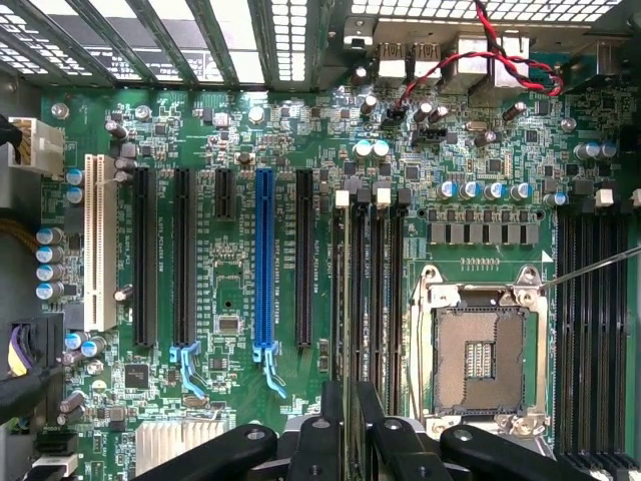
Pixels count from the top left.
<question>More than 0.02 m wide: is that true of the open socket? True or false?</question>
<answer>True.</answer>
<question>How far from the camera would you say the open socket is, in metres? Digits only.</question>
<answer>0.215</answer>
